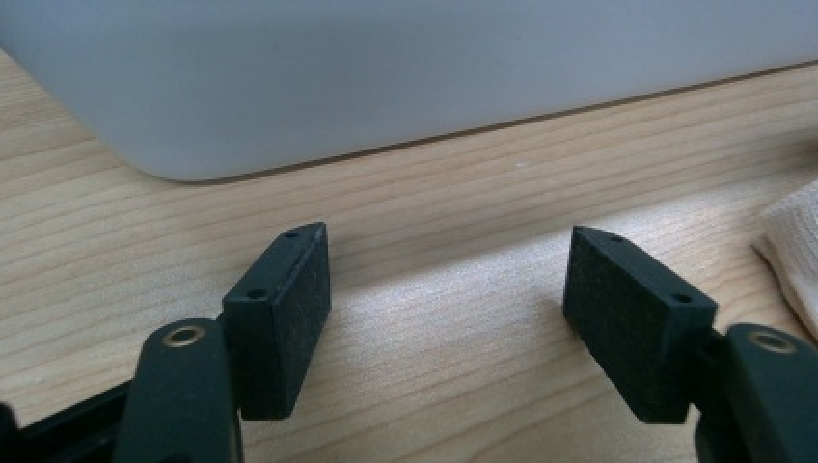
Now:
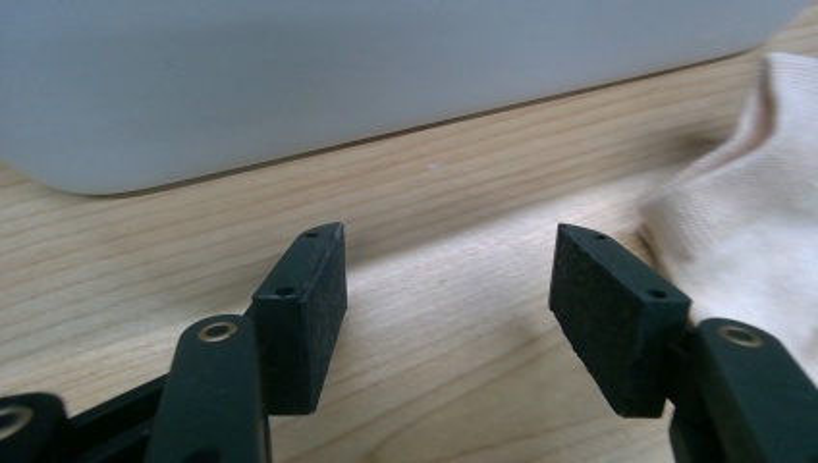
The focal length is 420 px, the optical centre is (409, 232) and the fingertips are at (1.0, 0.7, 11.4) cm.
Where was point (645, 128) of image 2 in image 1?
[756, 131]
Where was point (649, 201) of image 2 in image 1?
[772, 211]
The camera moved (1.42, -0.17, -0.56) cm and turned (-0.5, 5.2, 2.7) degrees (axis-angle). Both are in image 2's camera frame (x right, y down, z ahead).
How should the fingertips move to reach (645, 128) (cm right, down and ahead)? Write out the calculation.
In image 1: (756, 131)
Lens distortion: small
Without the rotation = (756, 131) rotated by (0.5, -5.2, -2.7) degrees = (692, 120)
Parallax in x = 692 − 645 = 47 px
Pixels from centre = 692 − 409 = 283 px
Depth = (focal length × move right − pixels from centre × move ahead) ÷ parallax = (420 × 1.42 − 283 × (-0.56)) ÷ 47 = (596.4 − (-158.48)) ÷ 47 = 754.88 ÷ 47 = 16.1 cm
Right of the camera = (x − centre x) × depth ÷ focal length = (645 − 409) × 16.1 ÷ 420 = 9.0 cm
Down from the camera = (y − centre y) × depth ÷ focal length = (128 − 232) × 16.1 ÷ 420 = -4.0 cm
From the fingertips = (right, down, depth) − fingertips = (9.0, -4.0, 16.1) − (1.0, 0.7, 11.4) = (8.0, -4.7, 4.7) cm
Between the fingers? no
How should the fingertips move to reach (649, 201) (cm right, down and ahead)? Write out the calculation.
In image 1: (772, 211)
Lens distortion: small
Without the rotation = (772, 211) rotated by (0.5, -5.2, -2.7) degrees = (709, 194)
Parallax in x = 709 − 649 = 60 px
Pixels from centre = 709 − 409 = 300 px
Depth = (focal length × move right − pixels from centre × move ahead) ÷ parallax = (420 × 1.42 − 300 × (-0.56)) ÷ 60 = (596.4 − (-168)) ÷ 60 = 764.4 ÷ 60 = 12.7 cm
Right of the camera = (x − centre x) × depth ÷ focal length = (649 − 409) × 12.7 ÷ 420 = 7.3 cm
Down from the camera = (y − centre y) × depth ÷ focal length = (201 − 232) × 12.7 ÷ 420 = -0.9 cm
From the fingertips = (right, down, depth) − fingertips = (7.3, -0.9, 12.7) − (1.0, 0.7, 11.4) = (6.3, -1.6, 1.3) cm
Between the fingers? no
